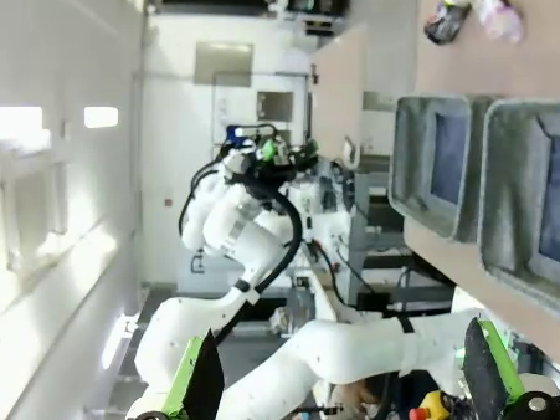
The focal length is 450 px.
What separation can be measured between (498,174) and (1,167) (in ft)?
8.260

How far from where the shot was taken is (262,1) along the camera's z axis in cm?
554.0

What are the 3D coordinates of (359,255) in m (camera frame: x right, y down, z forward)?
(0.333, 0.191, 1.882)

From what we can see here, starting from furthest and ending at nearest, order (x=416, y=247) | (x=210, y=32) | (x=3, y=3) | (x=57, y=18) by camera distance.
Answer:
(x=210, y=32)
(x=57, y=18)
(x=3, y=3)
(x=416, y=247)

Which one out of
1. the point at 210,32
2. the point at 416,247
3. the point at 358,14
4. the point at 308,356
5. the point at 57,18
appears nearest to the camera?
the point at 308,356

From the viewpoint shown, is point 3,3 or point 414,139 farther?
point 3,3

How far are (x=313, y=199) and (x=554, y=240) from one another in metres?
1.876

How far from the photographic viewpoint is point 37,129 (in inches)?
104.84

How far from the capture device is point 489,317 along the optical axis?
0.864 meters

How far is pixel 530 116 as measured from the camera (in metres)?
0.509

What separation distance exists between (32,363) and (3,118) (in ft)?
4.936

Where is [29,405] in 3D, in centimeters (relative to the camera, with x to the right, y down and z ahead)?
(-160.1, 120.4, 236.0)

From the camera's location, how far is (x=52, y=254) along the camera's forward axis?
2936 mm

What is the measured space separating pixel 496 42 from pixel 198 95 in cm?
519.5

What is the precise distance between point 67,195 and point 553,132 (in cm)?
338.1

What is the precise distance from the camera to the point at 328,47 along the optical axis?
2.180 m

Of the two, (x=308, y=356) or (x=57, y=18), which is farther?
(x=57, y=18)

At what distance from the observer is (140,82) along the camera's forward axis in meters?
5.395

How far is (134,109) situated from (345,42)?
3.953 meters

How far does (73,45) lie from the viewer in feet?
10.465

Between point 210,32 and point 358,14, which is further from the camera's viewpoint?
point 210,32

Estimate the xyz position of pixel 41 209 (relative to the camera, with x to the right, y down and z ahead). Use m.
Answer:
(-1.607, -0.012, 2.767)

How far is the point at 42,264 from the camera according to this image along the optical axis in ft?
9.049
